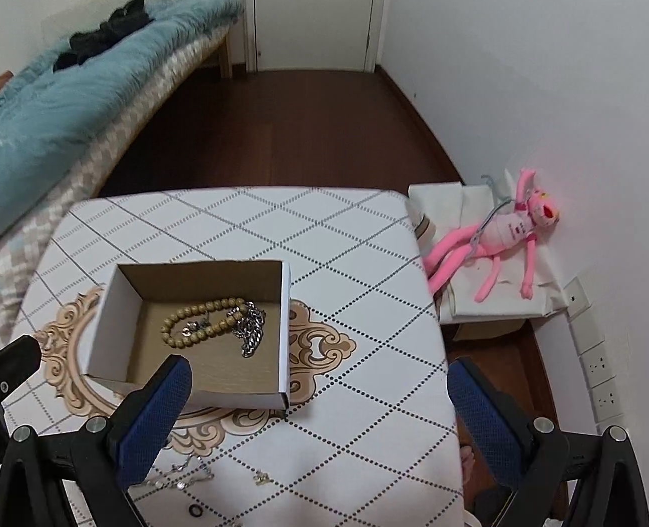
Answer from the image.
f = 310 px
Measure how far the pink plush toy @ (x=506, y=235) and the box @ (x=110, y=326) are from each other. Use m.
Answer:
0.78 meters
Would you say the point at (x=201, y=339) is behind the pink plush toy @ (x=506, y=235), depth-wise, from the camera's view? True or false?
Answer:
False
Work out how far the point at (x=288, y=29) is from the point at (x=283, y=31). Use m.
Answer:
0.03 meters
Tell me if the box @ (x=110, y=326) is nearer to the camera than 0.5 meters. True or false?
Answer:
True
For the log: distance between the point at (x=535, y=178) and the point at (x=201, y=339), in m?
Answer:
0.83 meters
